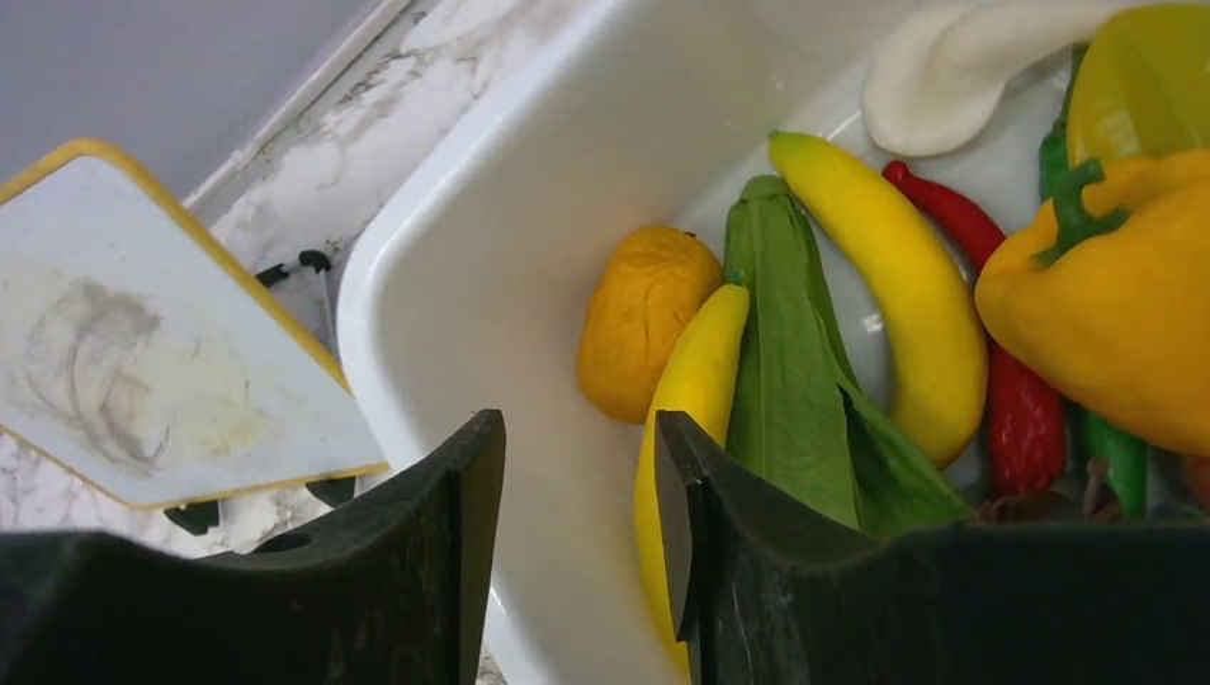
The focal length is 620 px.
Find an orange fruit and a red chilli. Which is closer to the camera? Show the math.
Orange fruit: pixel (642, 321), depth ≈ 25.7 cm
Red chilli: pixel (1019, 400), depth ≈ 22.8 cm
Depths: 22.8 < 25.7
Answer: red chilli
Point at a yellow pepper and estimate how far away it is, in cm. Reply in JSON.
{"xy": [1113, 286], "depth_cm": 16.3}
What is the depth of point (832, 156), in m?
0.253
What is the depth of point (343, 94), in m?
0.415
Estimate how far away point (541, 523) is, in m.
0.218
